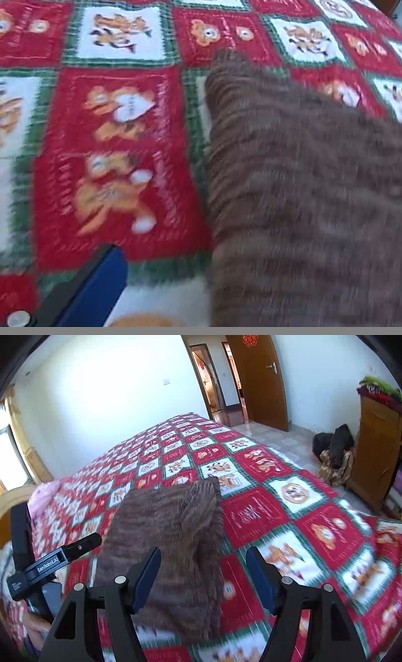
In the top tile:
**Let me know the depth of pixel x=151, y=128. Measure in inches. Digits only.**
8.6

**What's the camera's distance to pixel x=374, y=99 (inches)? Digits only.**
11.5

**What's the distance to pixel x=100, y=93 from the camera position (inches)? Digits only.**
8.9

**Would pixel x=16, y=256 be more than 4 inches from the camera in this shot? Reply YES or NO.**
YES

